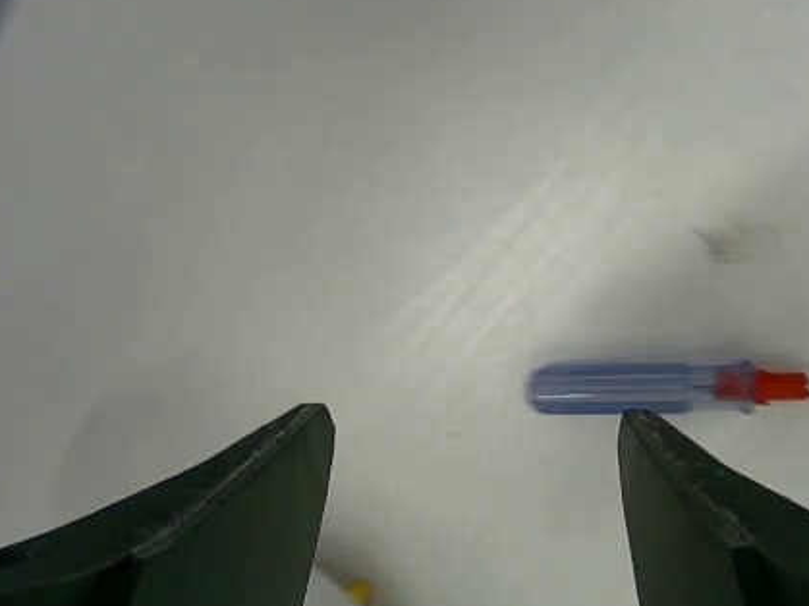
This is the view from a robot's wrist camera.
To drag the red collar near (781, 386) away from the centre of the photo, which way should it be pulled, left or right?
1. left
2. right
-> 2.
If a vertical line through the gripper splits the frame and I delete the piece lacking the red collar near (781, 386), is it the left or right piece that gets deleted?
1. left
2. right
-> 1.
